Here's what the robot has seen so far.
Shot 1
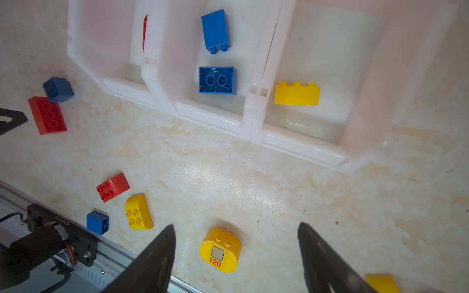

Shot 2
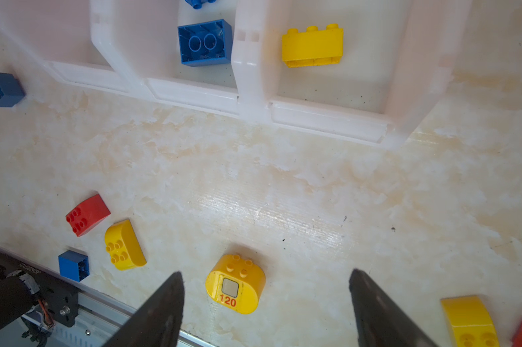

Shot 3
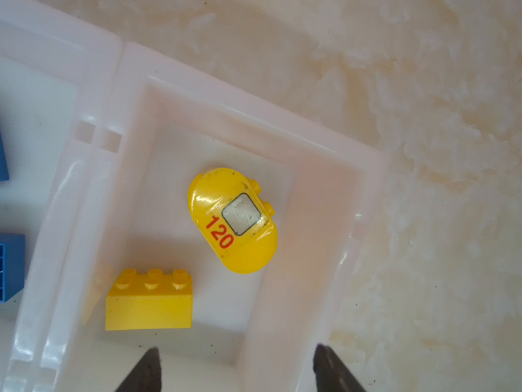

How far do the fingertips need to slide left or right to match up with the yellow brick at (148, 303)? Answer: left 4.9 cm
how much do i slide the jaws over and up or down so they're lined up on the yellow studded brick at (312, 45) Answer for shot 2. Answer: right 3.9 cm; up 8.2 cm
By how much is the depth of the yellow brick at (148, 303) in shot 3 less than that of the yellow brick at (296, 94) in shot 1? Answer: 3.0 cm
